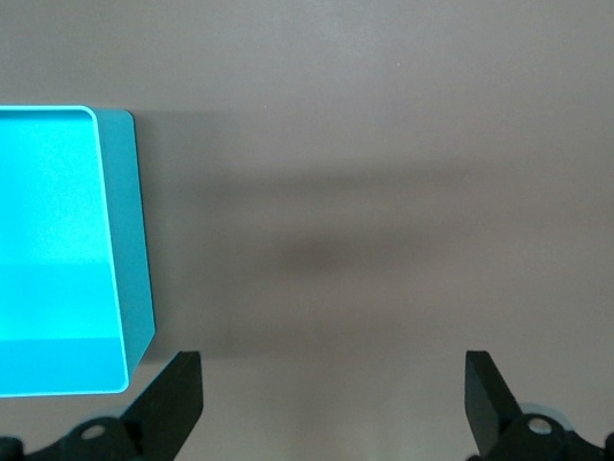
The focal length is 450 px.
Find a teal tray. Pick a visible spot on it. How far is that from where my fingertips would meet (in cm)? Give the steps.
Where the fingertips would meet: pixel (334, 358), depth ≈ 16.4 cm
Teal tray: pixel (71, 314), depth ≈ 59.0 cm
Forward = object depth - fingertip depth = 59.0 - 16.4 = 42.6 cm
Right of the fingertips ≈ -37.8 cm
Down from the fingertips ≈ 10.4 cm
Straight-line distance = sqrt(forward^2 + right^2 + down^2) = sqrt(42.6^2 + (-37.8)^2 + 10.4^2) = 57.9 cm
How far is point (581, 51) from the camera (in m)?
0.541
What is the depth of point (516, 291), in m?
0.612
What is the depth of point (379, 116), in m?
0.548
